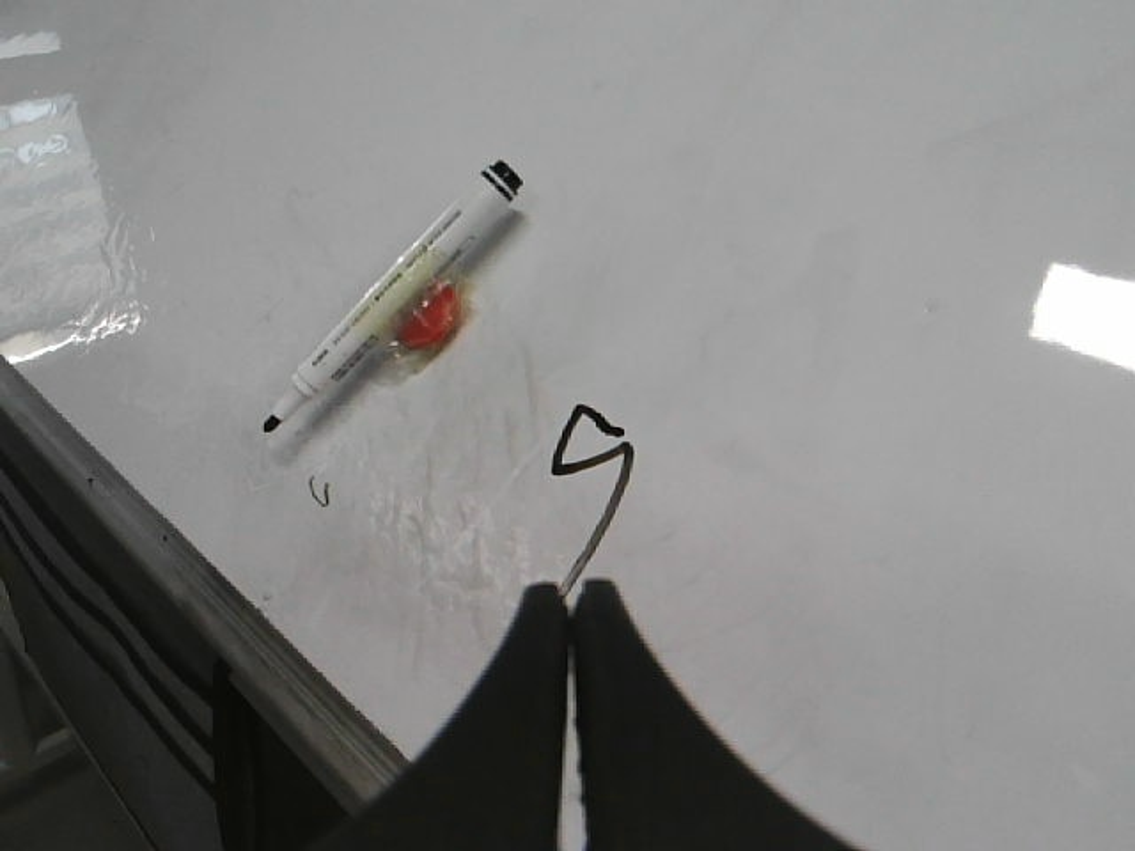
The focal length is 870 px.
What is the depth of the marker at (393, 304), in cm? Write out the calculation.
Physical size ≈ 1.8 cm
Edges: (372, 285), (406, 316)
Apparent size = √((406 − 372)² + (316 − 285)²) = 46 px
Depth = focal length × physical size ÷ apparent size = 870 × 1.8 ÷ 46 = 34.0 cm
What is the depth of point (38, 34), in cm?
60.5
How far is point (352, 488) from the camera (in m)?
0.338
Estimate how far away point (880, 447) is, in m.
0.256
